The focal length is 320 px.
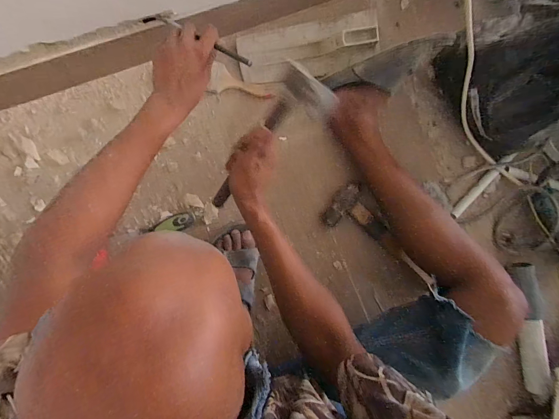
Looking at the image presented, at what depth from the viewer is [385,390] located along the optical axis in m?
0.353

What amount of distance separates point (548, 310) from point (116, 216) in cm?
90.9

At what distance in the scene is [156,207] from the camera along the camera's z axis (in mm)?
609

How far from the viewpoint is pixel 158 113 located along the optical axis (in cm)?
43.0

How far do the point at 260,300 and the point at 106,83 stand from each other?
0.513 m

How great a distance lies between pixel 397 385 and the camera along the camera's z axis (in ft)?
1.162

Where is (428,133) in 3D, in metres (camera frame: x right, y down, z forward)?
(0.330, -0.167, 0.699)

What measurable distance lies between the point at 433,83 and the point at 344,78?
220 millimetres

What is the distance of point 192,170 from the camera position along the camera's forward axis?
0.620 m

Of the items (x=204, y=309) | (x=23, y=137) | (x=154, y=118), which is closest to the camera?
(x=204, y=309)

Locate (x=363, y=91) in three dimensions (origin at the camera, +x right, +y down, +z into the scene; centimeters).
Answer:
(16.2, -22.7, 60.9)

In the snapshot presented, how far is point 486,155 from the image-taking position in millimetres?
696

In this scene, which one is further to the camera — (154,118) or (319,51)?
(319,51)

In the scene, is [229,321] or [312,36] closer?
[229,321]

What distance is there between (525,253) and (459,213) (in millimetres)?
169

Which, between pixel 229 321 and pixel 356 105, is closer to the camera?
pixel 229 321

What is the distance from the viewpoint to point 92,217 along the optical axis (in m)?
0.359

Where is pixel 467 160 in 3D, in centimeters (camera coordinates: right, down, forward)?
(42.0, -10.9, 70.5)

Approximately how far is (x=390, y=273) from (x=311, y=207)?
216 mm

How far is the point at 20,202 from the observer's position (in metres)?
0.564

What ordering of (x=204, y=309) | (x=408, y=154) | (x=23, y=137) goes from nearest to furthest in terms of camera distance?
(x=204, y=309) → (x=23, y=137) → (x=408, y=154)

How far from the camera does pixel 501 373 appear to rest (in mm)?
714

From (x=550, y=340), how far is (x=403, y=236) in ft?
1.583
